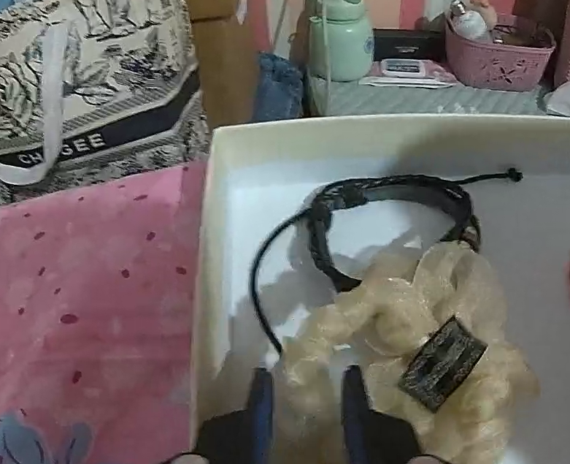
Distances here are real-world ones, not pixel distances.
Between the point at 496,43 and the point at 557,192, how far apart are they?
64.1cm

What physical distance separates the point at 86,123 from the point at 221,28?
212 millimetres

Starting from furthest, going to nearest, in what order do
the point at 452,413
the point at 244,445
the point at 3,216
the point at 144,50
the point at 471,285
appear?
1. the point at 144,50
2. the point at 3,216
3. the point at 471,285
4. the point at 452,413
5. the point at 244,445

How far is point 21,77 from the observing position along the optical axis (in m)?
0.343

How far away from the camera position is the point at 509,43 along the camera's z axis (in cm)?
69.6

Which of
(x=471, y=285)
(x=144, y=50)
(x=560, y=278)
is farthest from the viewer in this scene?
(x=144, y=50)

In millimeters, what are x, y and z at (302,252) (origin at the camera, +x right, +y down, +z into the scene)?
(6, 7, 167)

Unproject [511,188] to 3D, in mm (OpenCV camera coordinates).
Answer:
(99, -21, 180)

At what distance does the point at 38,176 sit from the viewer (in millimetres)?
364

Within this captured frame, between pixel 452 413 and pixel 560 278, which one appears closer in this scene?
pixel 452 413

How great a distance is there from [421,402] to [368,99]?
66.7 cm

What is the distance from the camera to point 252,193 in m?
0.180

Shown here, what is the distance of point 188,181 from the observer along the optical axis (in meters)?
0.192

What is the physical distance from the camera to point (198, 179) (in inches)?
7.61

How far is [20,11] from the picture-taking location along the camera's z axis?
310 millimetres

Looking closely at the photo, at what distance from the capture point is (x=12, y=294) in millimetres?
164

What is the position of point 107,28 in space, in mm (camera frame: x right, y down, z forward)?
(-155, -181, 347)

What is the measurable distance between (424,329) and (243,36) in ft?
1.989

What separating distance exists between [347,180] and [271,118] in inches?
22.23

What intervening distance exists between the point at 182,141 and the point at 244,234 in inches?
11.73

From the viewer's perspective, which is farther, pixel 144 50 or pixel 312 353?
pixel 144 50

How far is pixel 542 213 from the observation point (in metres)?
0.172

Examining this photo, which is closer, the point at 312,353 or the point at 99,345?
the point at 312,353
